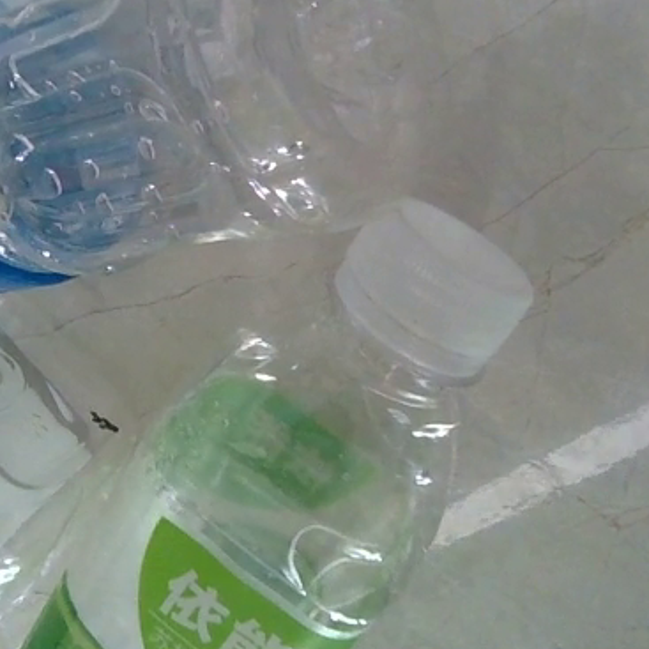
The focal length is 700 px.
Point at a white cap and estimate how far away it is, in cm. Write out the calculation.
Position in the image: (425, 283)
Edge pixels: (355, 237), (505, 341)
Size in pixels = sqrt((505 - 355)**2 + (341 - 237)**2) = 183 px
Real size ~ 3.1 cm
Distance from the camera = focal length * real size / size in pixels = 700 * 3.1 / 183 = 11.9 cm
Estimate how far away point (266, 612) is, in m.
0.121
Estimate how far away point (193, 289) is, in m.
0.174
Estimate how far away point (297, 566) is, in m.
0.123
